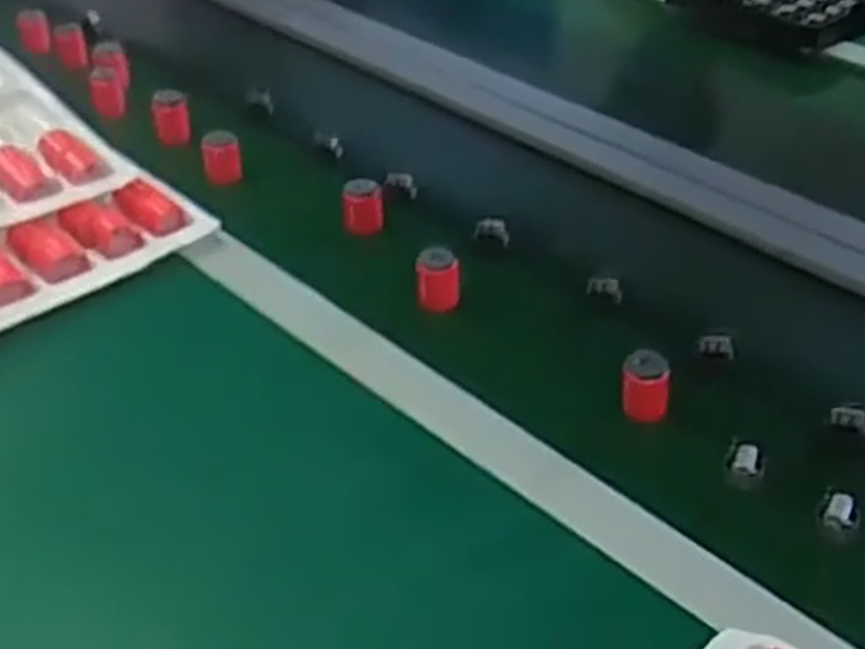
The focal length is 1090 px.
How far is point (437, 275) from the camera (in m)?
0.838
